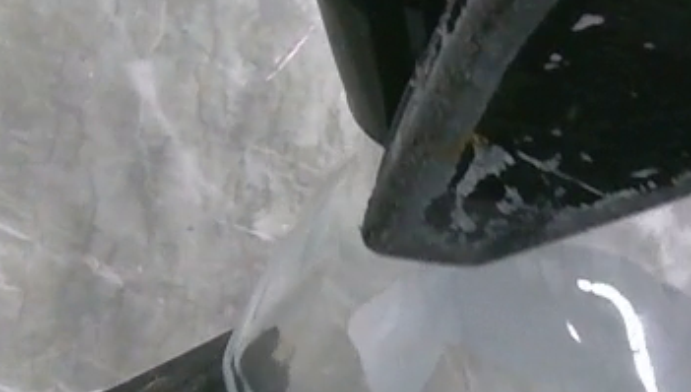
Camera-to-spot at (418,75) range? 2.8 inches
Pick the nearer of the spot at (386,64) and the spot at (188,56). the spot at (386,64)
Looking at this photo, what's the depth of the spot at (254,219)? 10.1 inches
